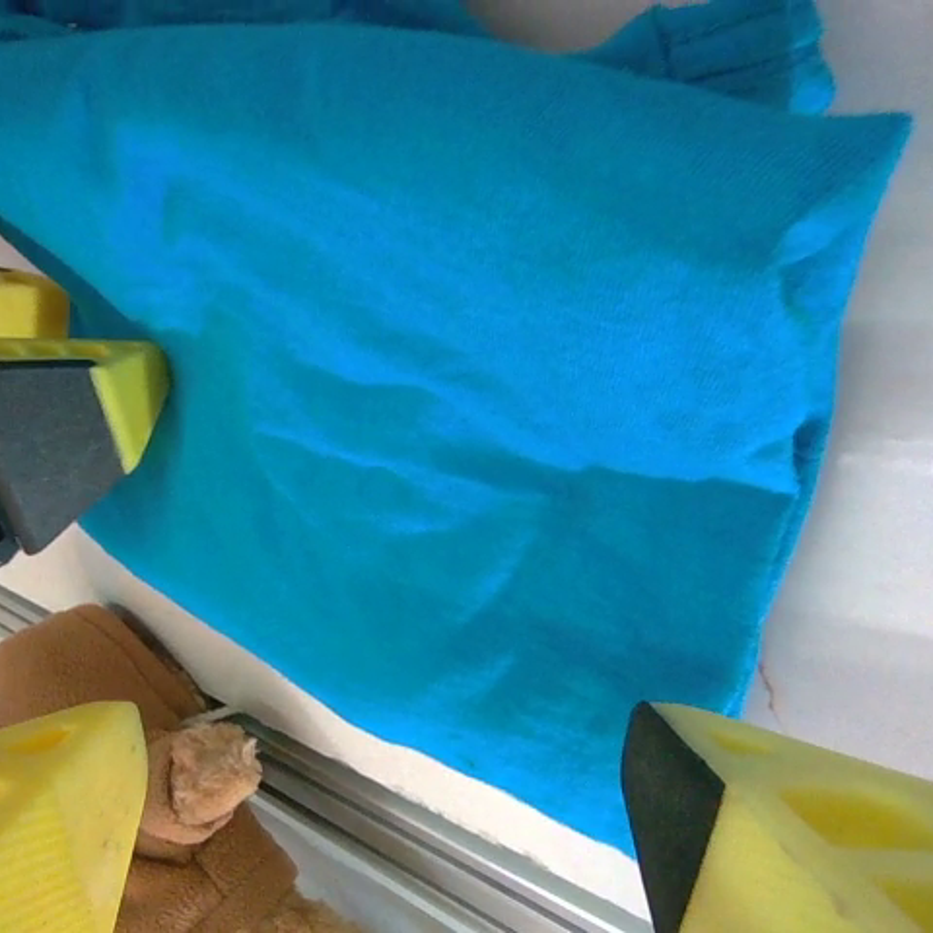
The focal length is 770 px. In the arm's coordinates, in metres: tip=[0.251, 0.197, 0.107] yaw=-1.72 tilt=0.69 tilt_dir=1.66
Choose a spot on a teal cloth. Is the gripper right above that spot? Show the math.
Teal cloth: at (490, 306)
Where the gripper would land: (639, 468)
Gap right in the picture ≈ -0.028 m
Gap up in the picture ≈ 0.027 m
Picture right, in the arm's axes = (cos(yaw), sin(yaw)) = (cos(-1.72), sin(-1.72)) = (-0.149, -0.989)
Picture up, in the arm's axes = (-sin(yaw), cos(yaw)) = (0.989, -0.149)
Move = gap right * picture right + gap up * picture up = -0.028 * (-0.149, -0.989) + 0.027 * (0.989, -0.149) = (0.031, 0.024) m
Goal = tip + move = (0.251, 0.197) + (0.031, 0.024) = (0.282, 0.221) m
Distance to move = sqrt(0.031^2 + 0.024^2) = 0.039 m
Lined up (within 0.02 m)? 0.039 >= 0.02, so no
